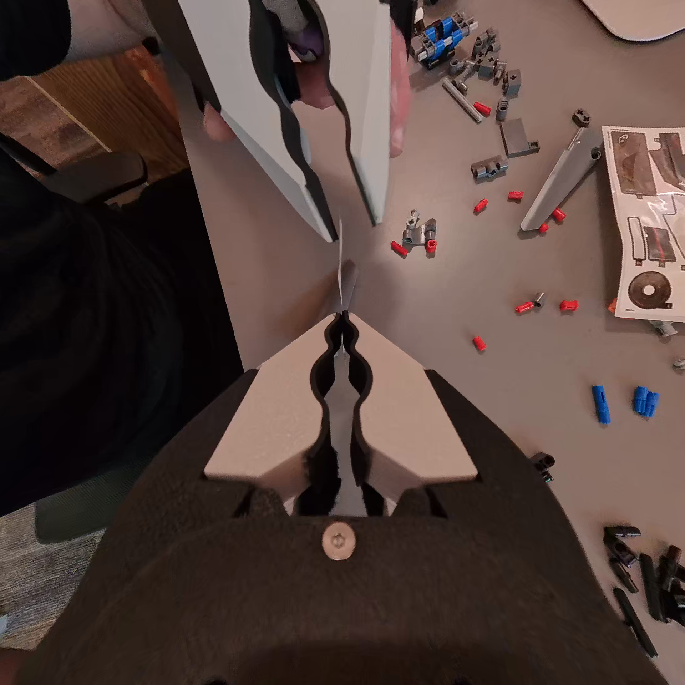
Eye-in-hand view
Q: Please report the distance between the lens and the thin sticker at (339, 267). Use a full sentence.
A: The camera is separated from the thin sticker at (339, 267) by 24.2 centimetres.
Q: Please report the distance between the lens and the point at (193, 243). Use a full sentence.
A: The camera is separated from the point at (193, 243) by 43.0 centimetres.
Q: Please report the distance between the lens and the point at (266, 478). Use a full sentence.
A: The camera is separated from the point at (266, 478) by 6.3 centimetres.
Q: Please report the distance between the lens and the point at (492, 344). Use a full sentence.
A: The camera is separated from the point at (492, 344) by 20.7 centimetres.
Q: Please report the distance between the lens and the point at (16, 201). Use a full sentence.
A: The camera is separated from the point at (16, 201) by 23.1 centimetres.
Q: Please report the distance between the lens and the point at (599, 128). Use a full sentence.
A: The camera is separated from the point at (599, 128) by 22.5 centimetres.
